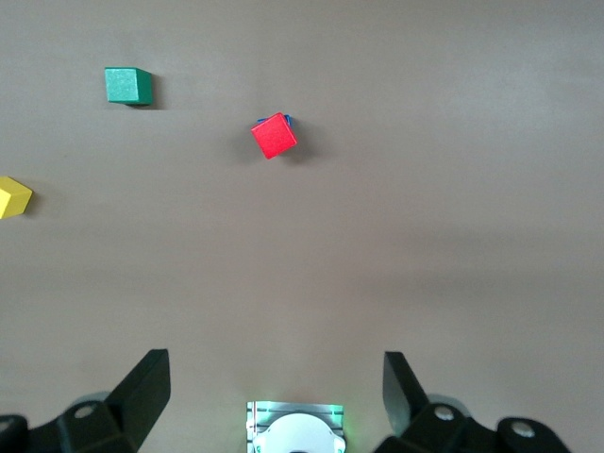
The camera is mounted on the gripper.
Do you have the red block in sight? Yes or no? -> Yes
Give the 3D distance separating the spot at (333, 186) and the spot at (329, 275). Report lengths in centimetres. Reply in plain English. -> ~16.0 centimetres
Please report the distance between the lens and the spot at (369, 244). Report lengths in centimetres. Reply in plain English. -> Its depth is about 64.4 centimetres.
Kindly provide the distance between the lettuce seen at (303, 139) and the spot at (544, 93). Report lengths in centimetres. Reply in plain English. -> I can't tell, because I don't see any lettuce.
